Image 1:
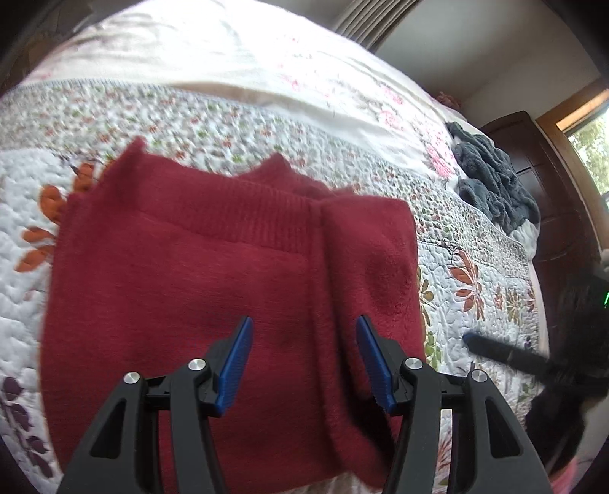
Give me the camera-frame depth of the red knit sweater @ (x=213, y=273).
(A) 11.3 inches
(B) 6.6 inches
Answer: (B)
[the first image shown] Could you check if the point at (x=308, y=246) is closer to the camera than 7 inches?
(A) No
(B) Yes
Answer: (A)
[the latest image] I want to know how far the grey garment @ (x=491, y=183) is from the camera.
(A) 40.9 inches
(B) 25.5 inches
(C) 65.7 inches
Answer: (B)
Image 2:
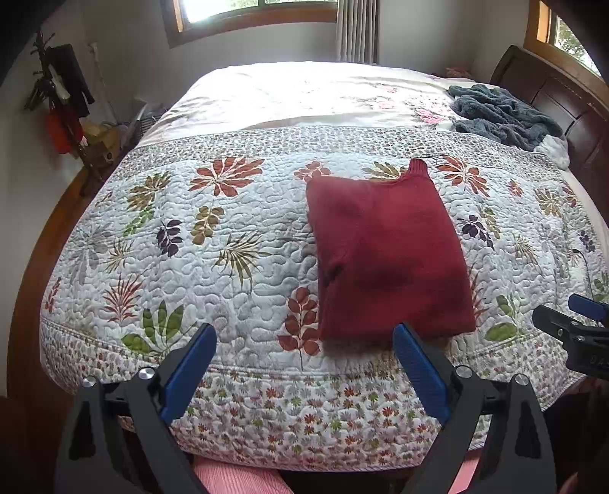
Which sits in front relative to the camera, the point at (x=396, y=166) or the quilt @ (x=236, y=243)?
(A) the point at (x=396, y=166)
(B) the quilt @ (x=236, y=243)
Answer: (B)
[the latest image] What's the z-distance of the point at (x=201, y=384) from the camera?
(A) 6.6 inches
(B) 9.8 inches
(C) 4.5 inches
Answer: (B)
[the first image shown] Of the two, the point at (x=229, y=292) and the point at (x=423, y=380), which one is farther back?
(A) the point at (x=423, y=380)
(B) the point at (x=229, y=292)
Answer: (B)
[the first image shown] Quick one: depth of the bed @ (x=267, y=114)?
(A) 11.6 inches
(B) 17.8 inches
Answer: (A)
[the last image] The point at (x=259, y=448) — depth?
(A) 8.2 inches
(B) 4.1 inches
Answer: (A)
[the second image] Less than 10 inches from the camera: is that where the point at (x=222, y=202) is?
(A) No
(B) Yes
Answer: (A)
